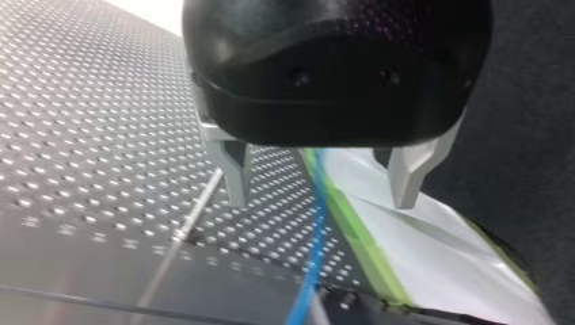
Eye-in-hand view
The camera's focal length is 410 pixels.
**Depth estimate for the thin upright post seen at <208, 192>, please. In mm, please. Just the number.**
304

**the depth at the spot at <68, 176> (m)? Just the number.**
0.304

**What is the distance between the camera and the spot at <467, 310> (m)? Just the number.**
0.474

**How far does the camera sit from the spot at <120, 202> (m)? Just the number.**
0.310

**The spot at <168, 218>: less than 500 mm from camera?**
yes

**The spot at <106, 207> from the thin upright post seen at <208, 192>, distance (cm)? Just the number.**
7.2

